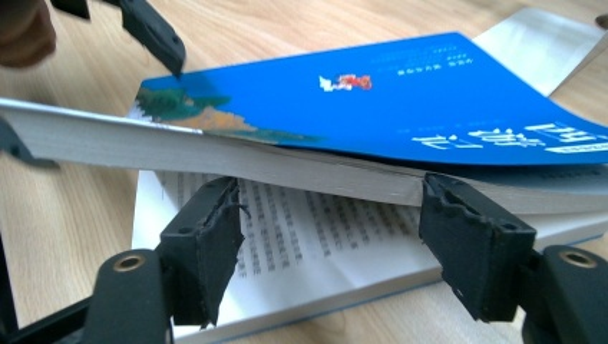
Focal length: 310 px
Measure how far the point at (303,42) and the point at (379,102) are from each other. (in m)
Close to 0.136 m.
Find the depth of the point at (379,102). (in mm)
191 mm, roughly.
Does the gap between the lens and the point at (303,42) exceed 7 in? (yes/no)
Yes.
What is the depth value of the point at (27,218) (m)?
Roughly 0.181 m.
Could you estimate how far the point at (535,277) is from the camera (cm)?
The depth is 6.3 cm.
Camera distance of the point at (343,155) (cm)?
About 12.1 cm.
